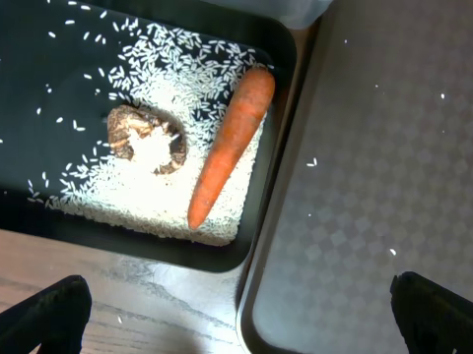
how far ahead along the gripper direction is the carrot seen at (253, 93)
about 16.4 cm
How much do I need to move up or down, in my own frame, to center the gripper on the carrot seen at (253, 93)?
up by 2.5 cm
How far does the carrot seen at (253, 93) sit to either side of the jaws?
right by 0.9 cm
